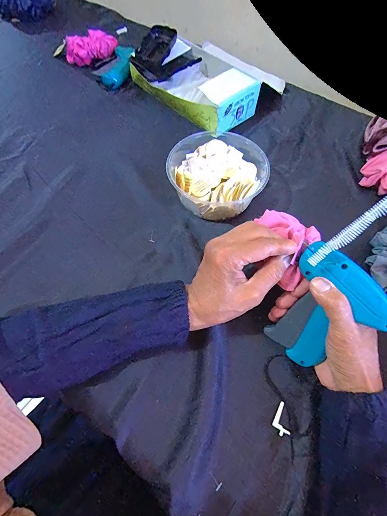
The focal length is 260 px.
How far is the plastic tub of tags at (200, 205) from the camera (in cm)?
39.1
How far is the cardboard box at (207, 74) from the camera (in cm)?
49.6
